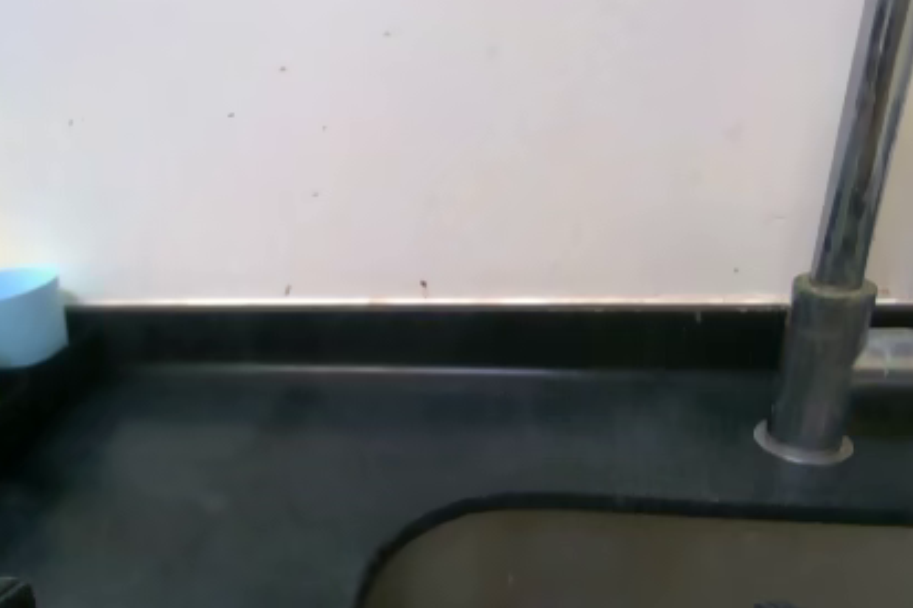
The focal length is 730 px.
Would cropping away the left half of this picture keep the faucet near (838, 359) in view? Yes
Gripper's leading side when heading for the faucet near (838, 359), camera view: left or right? Right
